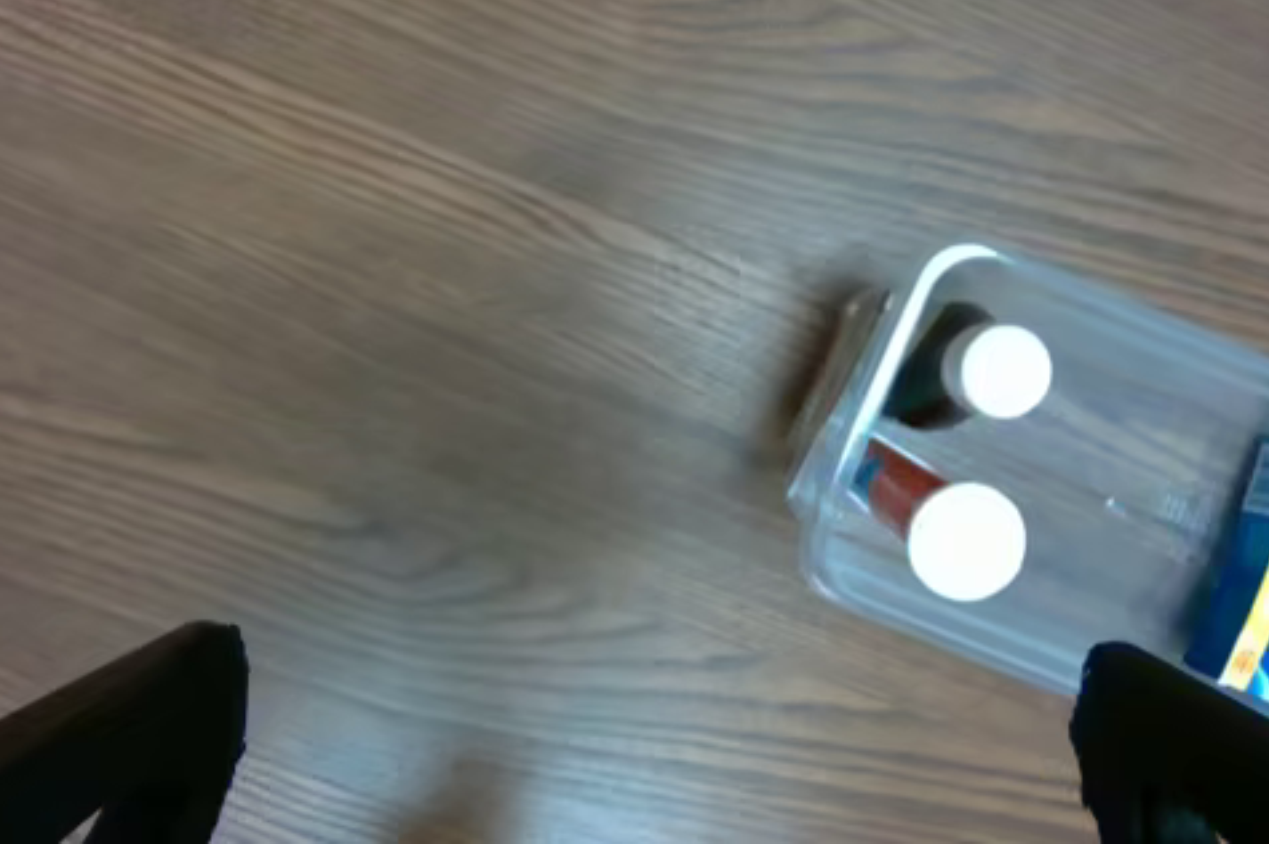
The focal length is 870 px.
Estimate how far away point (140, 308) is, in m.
0.369
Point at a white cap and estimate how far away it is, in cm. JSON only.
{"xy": [965, 524], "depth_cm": 25.2}
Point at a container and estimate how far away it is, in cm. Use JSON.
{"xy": [1120, 466], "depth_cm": 40.0}
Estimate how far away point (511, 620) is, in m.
0.387
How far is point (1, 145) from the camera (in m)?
0.362
